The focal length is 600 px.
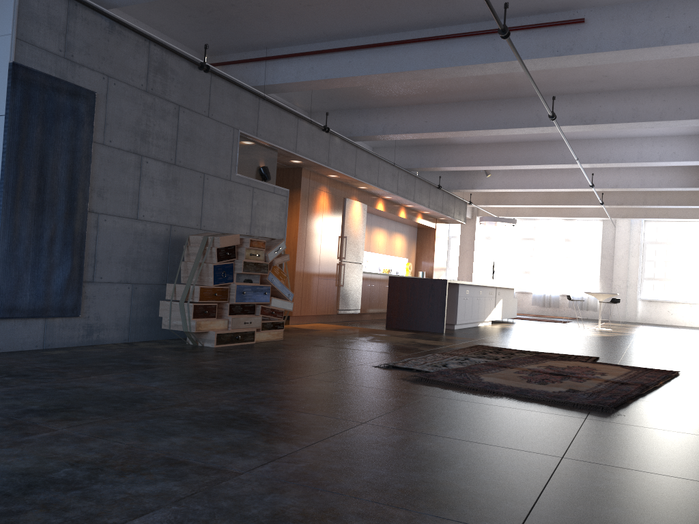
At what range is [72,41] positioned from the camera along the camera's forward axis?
18.7ft

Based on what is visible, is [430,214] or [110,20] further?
[430,214]

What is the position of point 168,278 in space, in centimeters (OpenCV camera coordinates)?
(-240, 4, 700)

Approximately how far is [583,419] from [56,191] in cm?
495

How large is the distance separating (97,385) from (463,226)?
61.7 feet

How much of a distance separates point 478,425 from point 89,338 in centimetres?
428

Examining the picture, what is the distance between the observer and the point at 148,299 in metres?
6.75

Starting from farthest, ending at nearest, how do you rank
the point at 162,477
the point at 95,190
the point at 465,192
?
the point at 465,192
the point at 95,190
the point at 162,477

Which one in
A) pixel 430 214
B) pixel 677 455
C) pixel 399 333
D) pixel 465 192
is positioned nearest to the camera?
pixel 677 455

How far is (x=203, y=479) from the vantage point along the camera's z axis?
2345mm

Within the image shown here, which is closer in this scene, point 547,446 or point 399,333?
point 547,446

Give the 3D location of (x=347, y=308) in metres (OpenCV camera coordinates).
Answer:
(-0.55, 0.67, 12.06)

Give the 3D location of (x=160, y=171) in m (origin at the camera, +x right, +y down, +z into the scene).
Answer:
(-2.42, -1.17, 6.80)

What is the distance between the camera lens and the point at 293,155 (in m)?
9.38

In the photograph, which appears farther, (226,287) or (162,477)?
(226,287)

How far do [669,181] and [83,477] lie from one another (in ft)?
47.7

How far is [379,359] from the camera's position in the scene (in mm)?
6461

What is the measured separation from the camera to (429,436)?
3261 millimetres

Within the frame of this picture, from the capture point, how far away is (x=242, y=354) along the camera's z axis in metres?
6.14

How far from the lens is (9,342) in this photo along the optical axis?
210 inches

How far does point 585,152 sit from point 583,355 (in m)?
5.33

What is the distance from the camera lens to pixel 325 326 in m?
10.6

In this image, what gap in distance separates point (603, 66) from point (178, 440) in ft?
25.1
